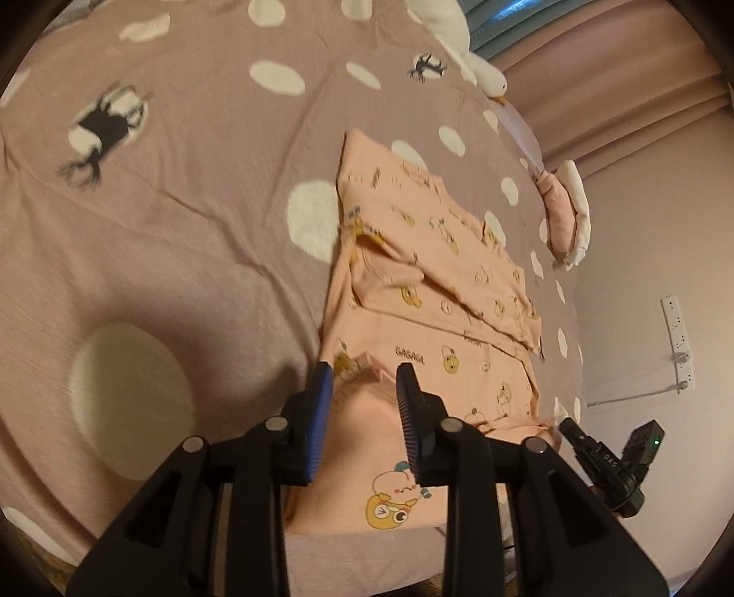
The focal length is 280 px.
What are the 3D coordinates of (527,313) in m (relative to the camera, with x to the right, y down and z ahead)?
(0.242, 0.020, 0.381)

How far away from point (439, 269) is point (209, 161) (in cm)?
19.9

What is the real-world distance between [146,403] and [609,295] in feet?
5.006

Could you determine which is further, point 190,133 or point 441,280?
point 441,280

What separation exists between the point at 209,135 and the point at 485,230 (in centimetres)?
37.0

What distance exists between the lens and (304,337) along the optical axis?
158 mm

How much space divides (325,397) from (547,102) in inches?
62.85

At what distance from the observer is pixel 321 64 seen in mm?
279

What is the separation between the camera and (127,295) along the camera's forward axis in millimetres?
99

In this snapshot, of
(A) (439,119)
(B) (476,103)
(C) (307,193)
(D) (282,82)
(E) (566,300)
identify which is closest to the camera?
(C) (307,193)

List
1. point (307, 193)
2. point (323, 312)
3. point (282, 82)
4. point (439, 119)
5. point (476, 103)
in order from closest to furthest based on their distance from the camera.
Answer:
1. point (323, 312)
2. point (307, 193)
3. point (282, 82)
4. point (439, 119)
5. point (476, 103)

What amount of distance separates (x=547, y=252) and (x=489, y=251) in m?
0.428

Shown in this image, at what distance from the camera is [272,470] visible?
5.9 cm

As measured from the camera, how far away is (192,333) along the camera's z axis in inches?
4.64

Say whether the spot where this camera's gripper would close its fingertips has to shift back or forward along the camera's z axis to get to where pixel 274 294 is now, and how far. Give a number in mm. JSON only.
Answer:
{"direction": "forward", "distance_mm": 24}

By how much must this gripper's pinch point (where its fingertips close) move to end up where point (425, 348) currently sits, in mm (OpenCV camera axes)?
(46, 4, 90)

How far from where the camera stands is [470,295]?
273mm

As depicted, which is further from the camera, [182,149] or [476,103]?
[476,103]

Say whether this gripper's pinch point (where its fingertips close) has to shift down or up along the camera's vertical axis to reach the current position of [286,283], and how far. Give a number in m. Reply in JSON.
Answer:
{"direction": "up", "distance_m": 0.045}

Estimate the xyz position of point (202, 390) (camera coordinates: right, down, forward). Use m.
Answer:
(-0.079, 0.043, 0.112)

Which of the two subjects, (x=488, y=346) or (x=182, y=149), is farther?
(x=488, y=346)

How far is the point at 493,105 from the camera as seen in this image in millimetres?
796

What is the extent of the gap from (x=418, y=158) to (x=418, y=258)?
20.9cm

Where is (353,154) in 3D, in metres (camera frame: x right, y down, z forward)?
(-0.014, -0.135, 0.237)

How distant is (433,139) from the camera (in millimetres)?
400

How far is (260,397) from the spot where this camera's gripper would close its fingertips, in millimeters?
57

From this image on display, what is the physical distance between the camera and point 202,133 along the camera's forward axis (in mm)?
150
